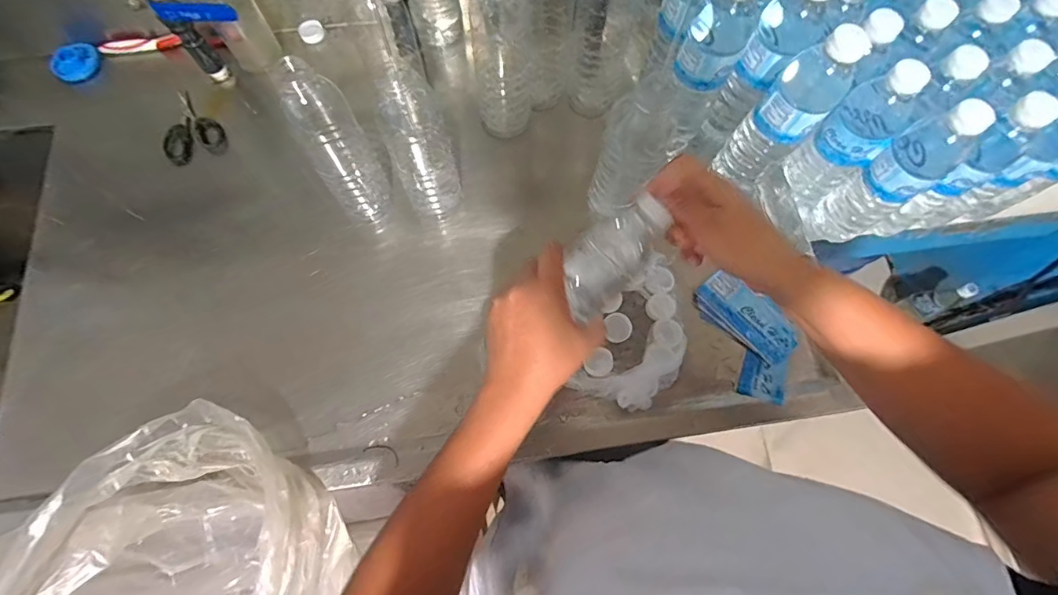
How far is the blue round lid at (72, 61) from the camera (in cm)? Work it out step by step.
Edges: (48, 63), (102, 63)
Actual size ~ 7.0 cm
Apparent size = 102 - 48 = 54 px
Focal length ~ 470 px
Depth = focal length * actual size / apparent size = 470 * 7.0 / 54 = 60.9 cm
